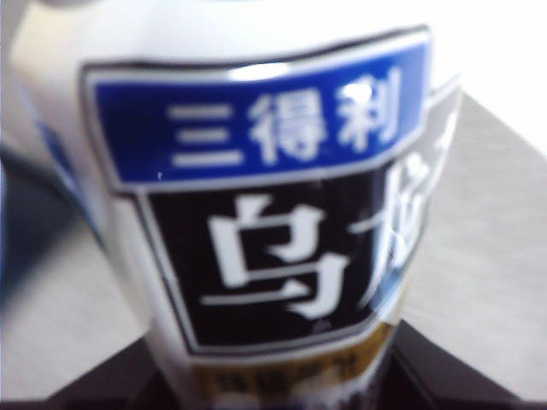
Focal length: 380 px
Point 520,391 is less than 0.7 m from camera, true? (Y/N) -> Y.
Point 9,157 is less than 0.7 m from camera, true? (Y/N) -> Y.
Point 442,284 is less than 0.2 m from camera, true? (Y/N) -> N.
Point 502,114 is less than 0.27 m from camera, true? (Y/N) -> N.
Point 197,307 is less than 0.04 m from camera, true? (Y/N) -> N.
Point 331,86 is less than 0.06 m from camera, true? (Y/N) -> N.
